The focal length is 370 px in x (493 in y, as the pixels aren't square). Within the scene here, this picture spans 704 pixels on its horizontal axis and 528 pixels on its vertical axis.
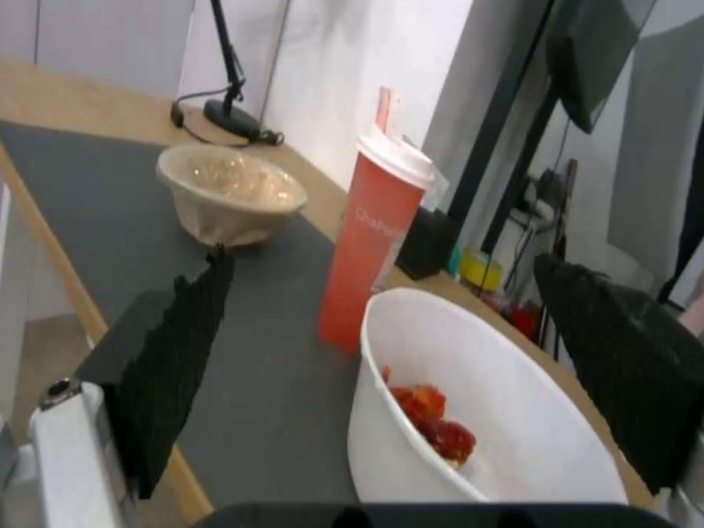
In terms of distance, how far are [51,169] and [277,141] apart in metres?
0.615

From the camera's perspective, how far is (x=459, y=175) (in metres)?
1.041

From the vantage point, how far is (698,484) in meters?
0.075

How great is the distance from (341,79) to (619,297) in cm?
93.6

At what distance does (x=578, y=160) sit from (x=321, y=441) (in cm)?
263.4

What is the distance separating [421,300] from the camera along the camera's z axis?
39.9 cm

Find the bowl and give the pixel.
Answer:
(478, 422)

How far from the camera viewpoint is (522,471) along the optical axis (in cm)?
34.9

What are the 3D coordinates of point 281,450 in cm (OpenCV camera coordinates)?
(-5.8, 11.6, 30.6)

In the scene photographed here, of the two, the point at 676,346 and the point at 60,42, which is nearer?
the point at 676,346

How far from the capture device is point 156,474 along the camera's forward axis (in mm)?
86

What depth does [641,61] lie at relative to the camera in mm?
1482

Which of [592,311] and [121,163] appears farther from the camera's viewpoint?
[121,163]

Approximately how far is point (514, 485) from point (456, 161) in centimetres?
75.2

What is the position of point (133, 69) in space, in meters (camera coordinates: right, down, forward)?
(-0.731, -0.488, 1.233)

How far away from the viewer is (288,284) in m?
0.477

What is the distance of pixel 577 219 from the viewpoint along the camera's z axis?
2.431 m
